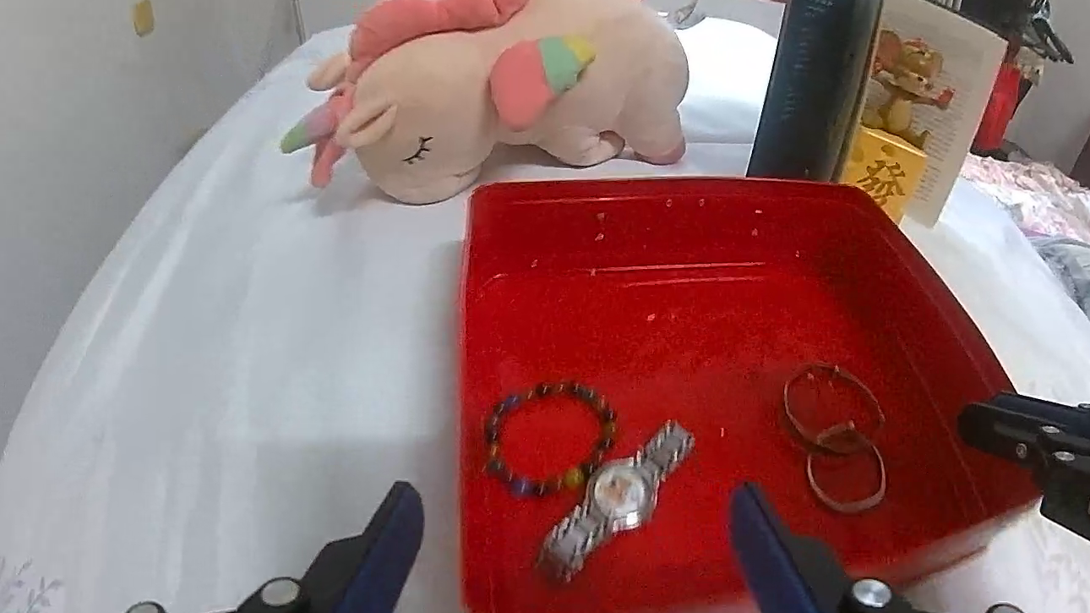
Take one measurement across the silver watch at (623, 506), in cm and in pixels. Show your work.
True span ~ 3.0 cm
Endpoints: (588, 480), (644, 522)
Apparent span = sqrt((644 - 588)**2 + (522 - 480)**2) = 70 px
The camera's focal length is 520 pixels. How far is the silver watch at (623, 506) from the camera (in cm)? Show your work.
Distance = focal length * true span / apparent span = 520 * 3.0 / 70 = 22.3 cm
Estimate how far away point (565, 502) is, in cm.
22.3
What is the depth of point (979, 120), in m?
0.318
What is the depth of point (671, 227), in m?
0.308
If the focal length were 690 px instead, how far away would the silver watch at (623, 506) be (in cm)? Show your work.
Distance = focal length * true span / apparent span = 690 * 3.0 / 70 = 29.6 cm
